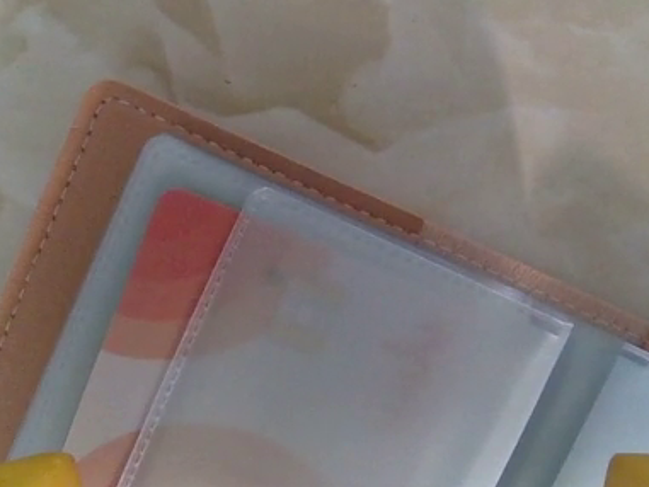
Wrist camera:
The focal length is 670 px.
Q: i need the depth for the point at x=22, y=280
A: 114 mm.
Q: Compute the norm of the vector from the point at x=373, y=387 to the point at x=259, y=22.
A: 63 mm.
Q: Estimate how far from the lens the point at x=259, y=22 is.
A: 112 mm.
